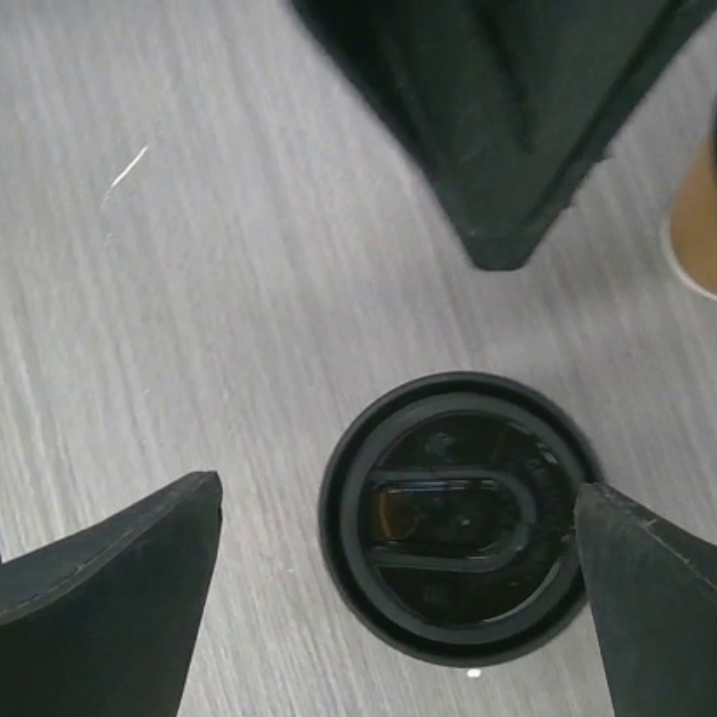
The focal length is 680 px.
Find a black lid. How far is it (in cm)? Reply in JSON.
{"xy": [453, 479], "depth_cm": 19.7}
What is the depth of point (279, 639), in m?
0.298
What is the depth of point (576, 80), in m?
0.107
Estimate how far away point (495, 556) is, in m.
0.193
